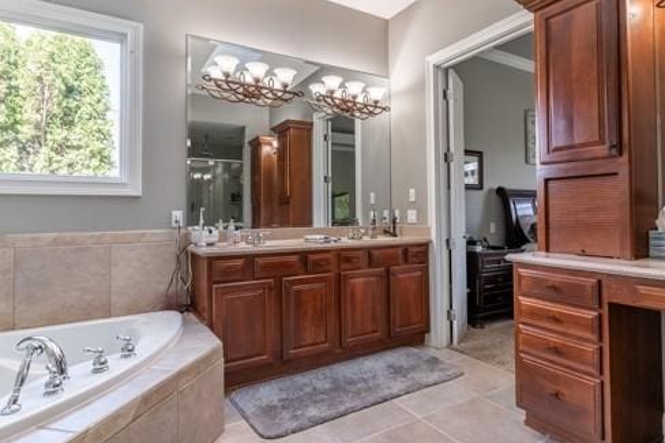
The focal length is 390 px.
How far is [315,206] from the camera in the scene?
346 centimetres

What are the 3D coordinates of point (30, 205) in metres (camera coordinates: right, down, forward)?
(-1.83, -0.10, 2.43)

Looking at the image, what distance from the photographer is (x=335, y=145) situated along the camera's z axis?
11.8 ft

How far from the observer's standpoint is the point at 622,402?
1690 mm

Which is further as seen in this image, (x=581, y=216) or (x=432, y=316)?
(x=432, y=316)

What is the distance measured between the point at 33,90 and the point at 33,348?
6.04 ft

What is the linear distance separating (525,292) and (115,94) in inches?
114

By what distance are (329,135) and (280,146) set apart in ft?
1.72

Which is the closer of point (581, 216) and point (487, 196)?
point (581, 216)

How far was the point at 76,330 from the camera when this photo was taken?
7.55ft

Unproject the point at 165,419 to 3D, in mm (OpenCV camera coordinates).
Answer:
(-689, 818, 1652)

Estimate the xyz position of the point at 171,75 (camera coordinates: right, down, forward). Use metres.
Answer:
(-1.16, -1.05, 2.84)

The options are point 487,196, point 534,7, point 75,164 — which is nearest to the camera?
point 534,7

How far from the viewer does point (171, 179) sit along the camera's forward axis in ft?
9.28

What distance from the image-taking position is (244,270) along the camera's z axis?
2.55 meters

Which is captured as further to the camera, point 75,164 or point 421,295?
point 421,295

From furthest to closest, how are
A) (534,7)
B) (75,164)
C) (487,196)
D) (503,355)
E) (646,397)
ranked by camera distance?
1. (487,196)
2. (503,355)
3. (75,164)
4. (534,7)
5. (646,397)

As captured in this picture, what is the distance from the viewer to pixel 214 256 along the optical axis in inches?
96.6

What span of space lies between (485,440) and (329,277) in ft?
4.57

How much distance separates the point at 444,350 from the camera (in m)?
3.24

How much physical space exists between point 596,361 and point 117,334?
2495mm

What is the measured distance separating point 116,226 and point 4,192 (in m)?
0.61

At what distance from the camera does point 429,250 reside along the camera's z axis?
3.33 m
